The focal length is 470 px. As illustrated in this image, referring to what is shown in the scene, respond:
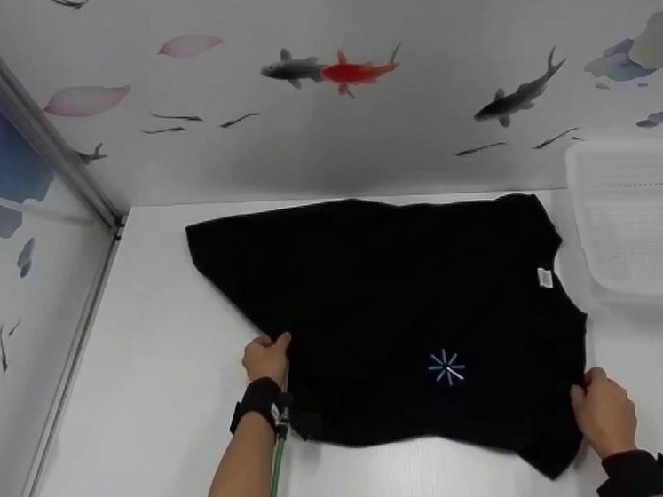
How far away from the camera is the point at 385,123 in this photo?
73.3cm

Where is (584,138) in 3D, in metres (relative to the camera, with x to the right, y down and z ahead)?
(0.389, -0.169, 0.742)

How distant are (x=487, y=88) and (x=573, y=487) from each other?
539mm

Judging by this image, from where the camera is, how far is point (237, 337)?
2.395 ft

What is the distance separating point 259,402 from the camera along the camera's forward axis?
1.773 ft

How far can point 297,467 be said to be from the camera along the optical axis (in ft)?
2.053

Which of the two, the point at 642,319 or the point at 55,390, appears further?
the point at 55,390

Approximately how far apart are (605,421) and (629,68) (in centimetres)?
45.9

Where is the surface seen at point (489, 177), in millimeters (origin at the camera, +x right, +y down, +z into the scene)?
(265, -118, 804)

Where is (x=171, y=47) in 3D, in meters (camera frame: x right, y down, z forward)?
(-0.215, -0.269, 0.639)

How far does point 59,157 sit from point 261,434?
1.946ft

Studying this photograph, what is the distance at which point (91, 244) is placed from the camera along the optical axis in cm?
89.7

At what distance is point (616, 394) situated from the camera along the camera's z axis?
557 mm

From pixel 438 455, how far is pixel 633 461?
22.0 centimetres

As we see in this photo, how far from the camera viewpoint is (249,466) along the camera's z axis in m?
0.442

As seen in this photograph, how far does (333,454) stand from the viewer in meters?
0.629

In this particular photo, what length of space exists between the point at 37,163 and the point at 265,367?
50.5 cm

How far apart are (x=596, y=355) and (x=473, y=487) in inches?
10.23

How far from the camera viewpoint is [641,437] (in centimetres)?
60.0
